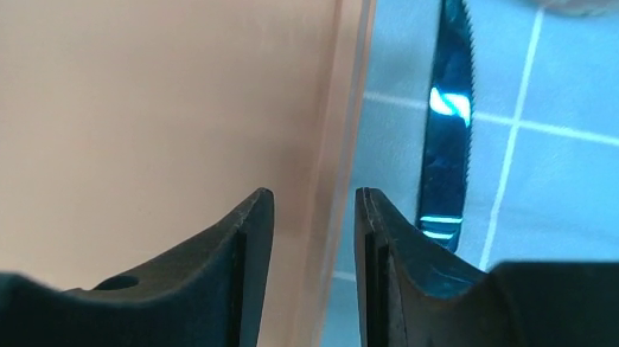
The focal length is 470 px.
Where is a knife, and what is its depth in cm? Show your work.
Pixel: (450, 107)
Endpoints: (427, 109), (472, 114)
Size in the image = √((472 − 427)² + (114 − 109)²) = 45 px
True size ≈ 1.9 cm
Distance from the camera = focal length × true size ÷ size in the image = 470 × 1.9 ÷ 45 = 19.8 cm
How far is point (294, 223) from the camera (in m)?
0.193
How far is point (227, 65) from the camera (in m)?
0.185
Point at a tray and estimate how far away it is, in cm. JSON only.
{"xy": [165, 15], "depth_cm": 18.4}
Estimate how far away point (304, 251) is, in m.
0.193
